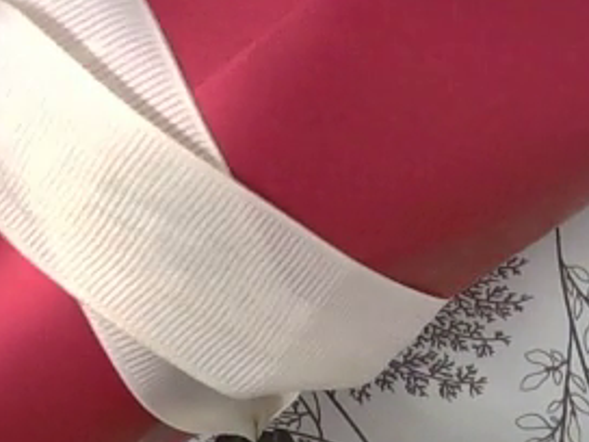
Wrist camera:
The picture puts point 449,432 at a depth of 0.157 metres.
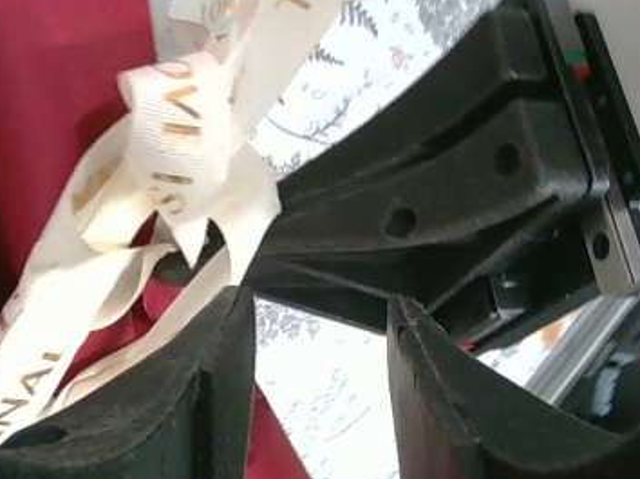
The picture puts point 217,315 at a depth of 0.129 metres.
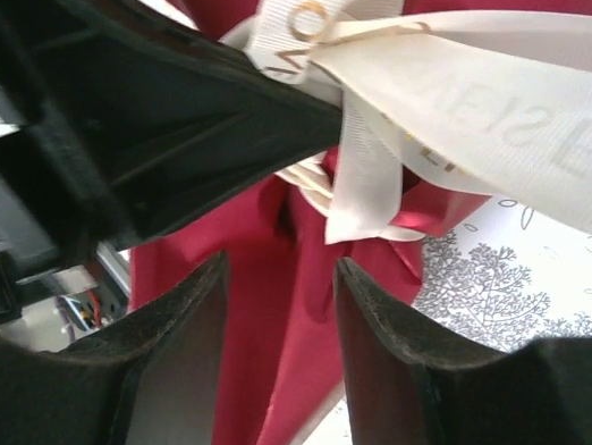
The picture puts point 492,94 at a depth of 0.106 metres.
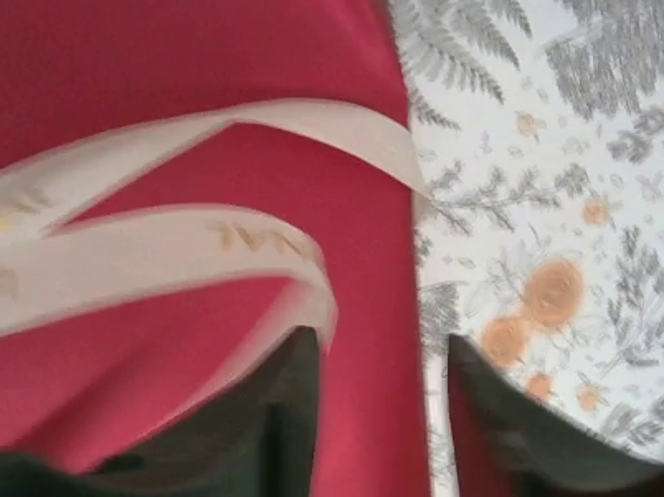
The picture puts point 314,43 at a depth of 0.249 metres.
